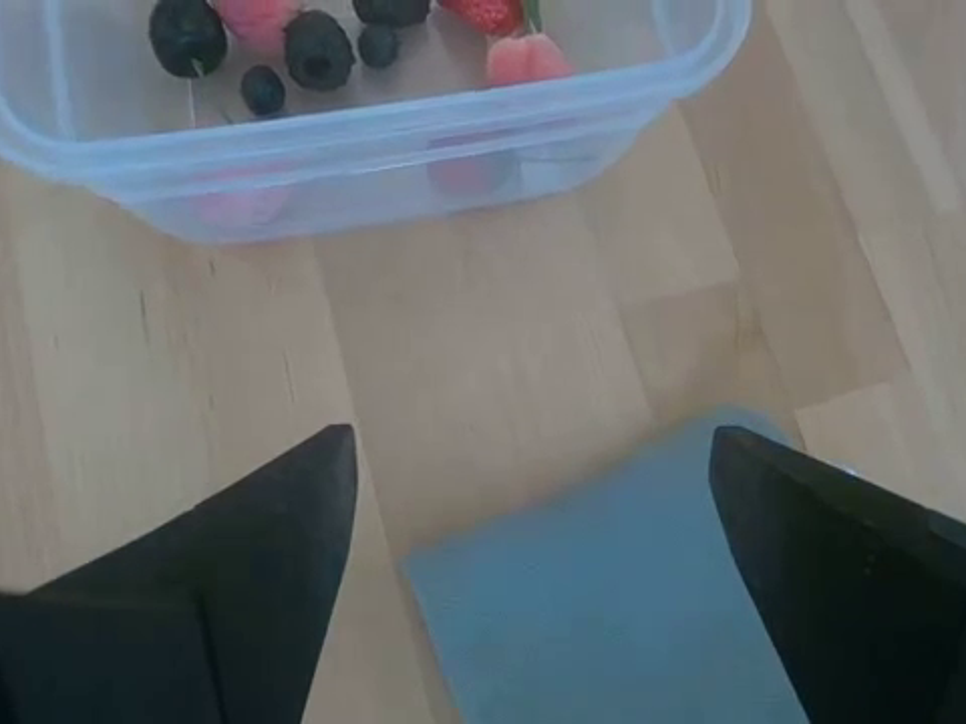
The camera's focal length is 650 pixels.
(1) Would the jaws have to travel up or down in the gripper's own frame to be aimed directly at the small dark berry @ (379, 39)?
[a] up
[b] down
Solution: [a] up
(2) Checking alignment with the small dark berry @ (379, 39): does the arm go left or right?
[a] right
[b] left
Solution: [b] left
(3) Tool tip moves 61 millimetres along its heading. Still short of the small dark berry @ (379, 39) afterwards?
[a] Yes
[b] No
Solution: [a] Yes
